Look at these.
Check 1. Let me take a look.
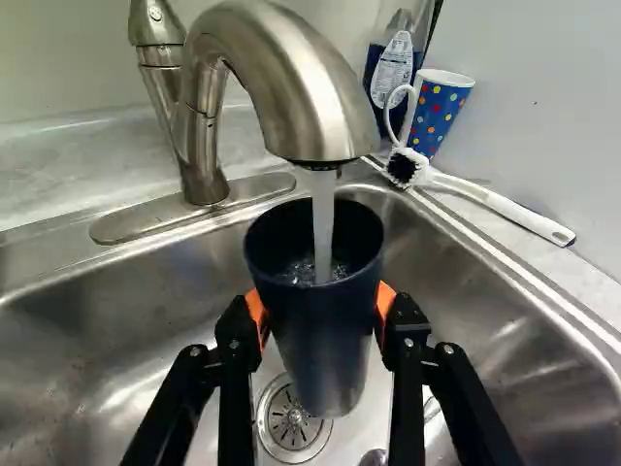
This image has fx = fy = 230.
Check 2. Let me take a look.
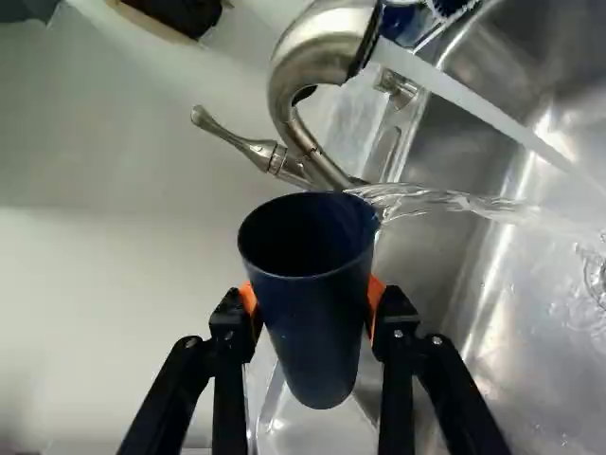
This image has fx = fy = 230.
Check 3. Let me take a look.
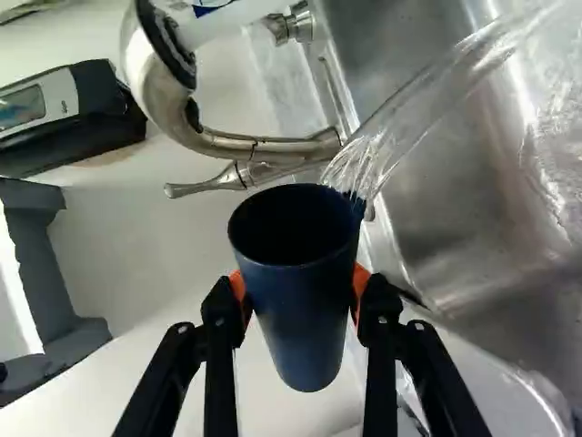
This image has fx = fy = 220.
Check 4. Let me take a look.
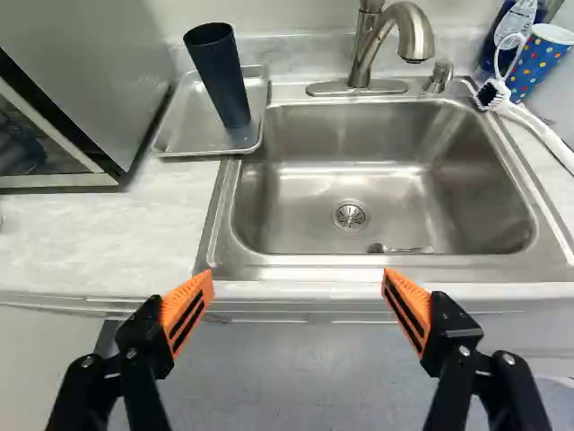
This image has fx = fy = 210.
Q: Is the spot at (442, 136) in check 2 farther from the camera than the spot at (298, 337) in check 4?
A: No.
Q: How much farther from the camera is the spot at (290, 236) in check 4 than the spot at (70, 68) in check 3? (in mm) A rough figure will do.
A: 279 millimeters.
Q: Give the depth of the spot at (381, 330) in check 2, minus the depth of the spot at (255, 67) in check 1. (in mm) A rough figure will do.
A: 29 millimeters.
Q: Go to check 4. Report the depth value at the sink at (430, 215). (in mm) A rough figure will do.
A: 606 millimeters.
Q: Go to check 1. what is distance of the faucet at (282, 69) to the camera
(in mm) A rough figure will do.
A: 92 millimeters.
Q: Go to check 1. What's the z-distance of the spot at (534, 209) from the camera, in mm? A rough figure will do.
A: 350 millimeters.
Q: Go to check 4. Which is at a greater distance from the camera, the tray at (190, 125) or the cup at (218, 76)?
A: The tray.
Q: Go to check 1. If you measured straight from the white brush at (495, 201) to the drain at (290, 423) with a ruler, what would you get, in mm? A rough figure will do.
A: 458 millimeters.
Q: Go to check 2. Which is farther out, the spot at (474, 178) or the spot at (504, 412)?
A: The spot at (474, 178).
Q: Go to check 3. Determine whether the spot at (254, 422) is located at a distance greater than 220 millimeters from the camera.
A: Yes.
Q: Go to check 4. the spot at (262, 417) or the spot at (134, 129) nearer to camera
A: The spot at (134, 129).
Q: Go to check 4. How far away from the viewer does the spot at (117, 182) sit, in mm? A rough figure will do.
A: 399 millimeters.
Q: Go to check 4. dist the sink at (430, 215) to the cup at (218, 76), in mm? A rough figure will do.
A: 620 millimeters.
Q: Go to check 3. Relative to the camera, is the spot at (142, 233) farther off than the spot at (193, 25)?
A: Yes.
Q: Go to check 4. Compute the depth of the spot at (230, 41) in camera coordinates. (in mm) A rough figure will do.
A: 372 millimeters.
